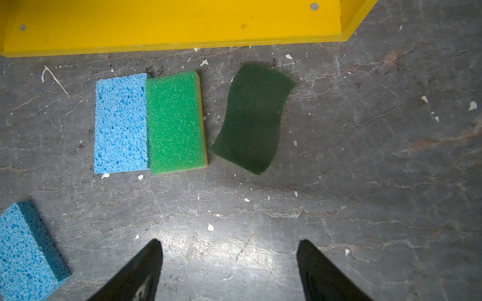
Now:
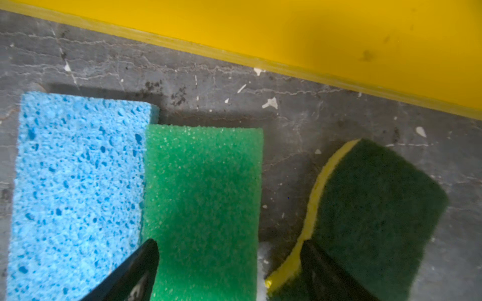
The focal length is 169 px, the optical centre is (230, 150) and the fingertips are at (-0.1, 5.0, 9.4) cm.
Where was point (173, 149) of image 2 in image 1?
[157, 87]
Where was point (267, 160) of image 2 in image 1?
[206, 90]
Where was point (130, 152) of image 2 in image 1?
[139, 95]
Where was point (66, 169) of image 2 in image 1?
[114, 108]
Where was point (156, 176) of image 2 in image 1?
[151, 100]
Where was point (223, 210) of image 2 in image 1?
[181, 108]
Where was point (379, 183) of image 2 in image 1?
[250, 79]
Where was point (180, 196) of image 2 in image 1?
[162, 106]
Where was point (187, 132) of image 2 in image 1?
[162, 78]
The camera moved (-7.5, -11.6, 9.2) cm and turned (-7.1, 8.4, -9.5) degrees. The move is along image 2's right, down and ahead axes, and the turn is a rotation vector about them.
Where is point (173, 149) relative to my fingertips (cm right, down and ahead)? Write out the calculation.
Match in image 1: (157, 87)
Lens distortion: small, but non-square pixels can throw off triangulation
Depth by eye ≈ 9.6 cm
Right of the camera = (x - centre x) · depth / focal length = (173 - 230) · 9.6 / 169 = -3.2 cm
Down from the camera = (y - centre y) · depth / focal length = (149 - 150) · 9.6 / 169 = -0.1 cm
From the fingertips = (right, down, depth) - fingertips = (-3.2, -0.1, 9.6) - (-0.1, 5.0, 9.4) = (-3.1, -5.1, 0.2) cm
Between the fingers? no
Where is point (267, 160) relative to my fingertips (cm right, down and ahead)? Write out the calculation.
Match in image 1: (206, 90)
Lens distortion: small, but non-square pixels can throw off triangulation
Depth by eye ≈ 11.8 cm
Right of the camera = (x - centre x) · depth / focal length = (267 - 230) · 11.8 / 169 = 2.6 cm
Down from the camera = (y - centre y) · depth / focal length = (160 - 150) · 11.8 / 169 = 0.7 cm
From the fingertips = (right, down, depth) - fingertips = (2.6, 0.7, 11.8) - (-0.1, 5.0, 9.4) = (2.7, -4.3, 2.4) cm
Between the fingers? no
